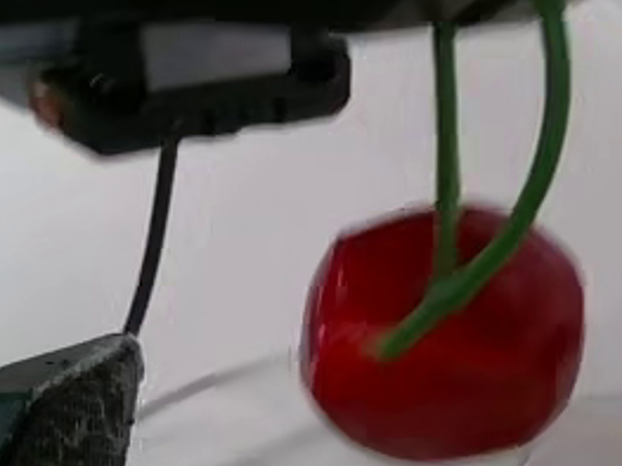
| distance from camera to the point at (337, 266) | 8.7 cm |
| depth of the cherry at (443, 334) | 8.1 cm |
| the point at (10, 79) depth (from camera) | 12.3 cm |
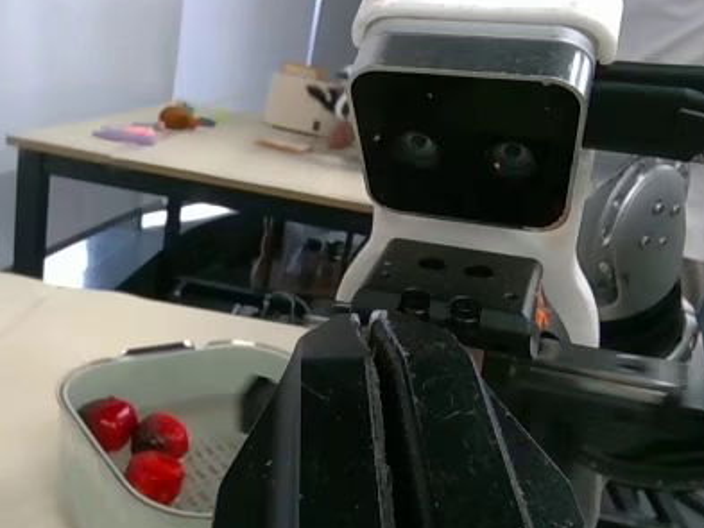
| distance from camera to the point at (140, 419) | 40.6 cm |
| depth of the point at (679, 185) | 24.3 cm |
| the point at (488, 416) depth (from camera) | 6.9 cm |
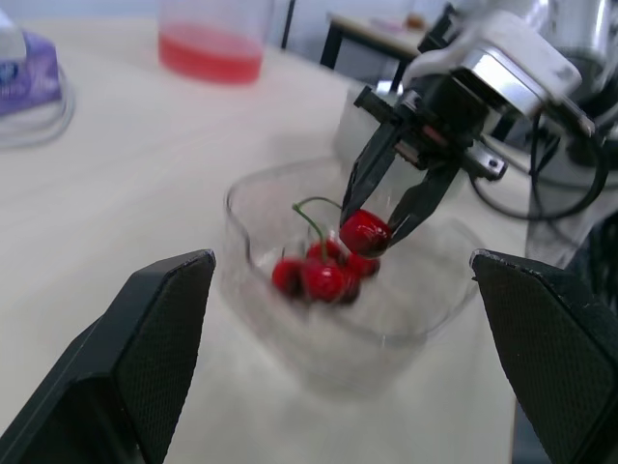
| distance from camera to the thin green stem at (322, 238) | 31.6 cm |
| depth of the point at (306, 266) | 29.2 cm |
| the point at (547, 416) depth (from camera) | 7.0 cm |
